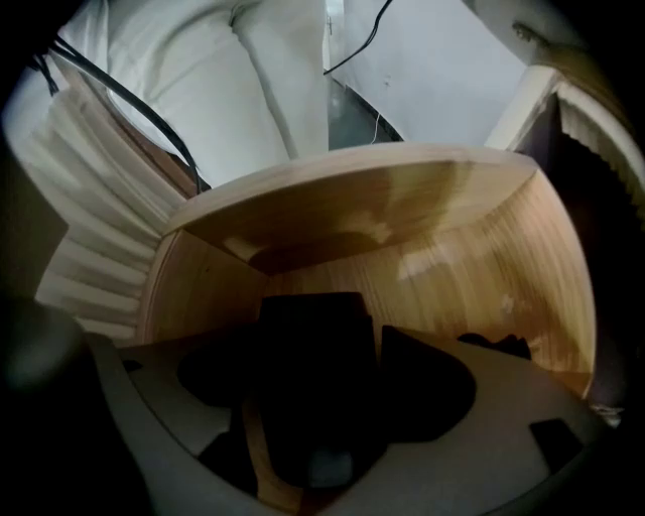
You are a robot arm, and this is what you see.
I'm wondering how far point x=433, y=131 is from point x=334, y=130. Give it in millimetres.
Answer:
About 918 millimetres.
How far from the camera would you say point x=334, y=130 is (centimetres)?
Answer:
About 117.3 centimetres.
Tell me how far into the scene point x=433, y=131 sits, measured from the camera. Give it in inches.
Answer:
About 22.5 inches.
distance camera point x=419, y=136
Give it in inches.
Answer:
About 26.2 inches.
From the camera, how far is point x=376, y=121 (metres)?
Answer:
About 1.101 metres.
